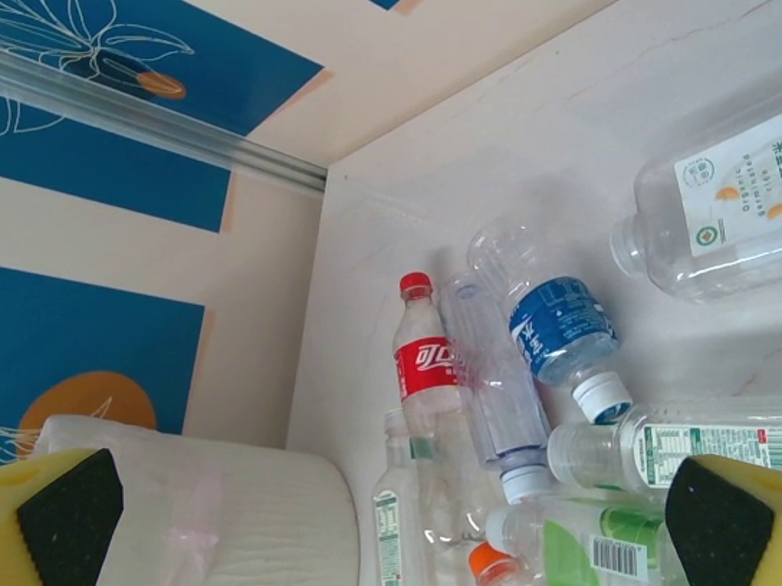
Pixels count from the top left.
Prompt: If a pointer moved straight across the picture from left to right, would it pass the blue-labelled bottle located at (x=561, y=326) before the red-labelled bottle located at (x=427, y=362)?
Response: no

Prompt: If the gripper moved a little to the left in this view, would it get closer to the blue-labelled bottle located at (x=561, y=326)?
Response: no

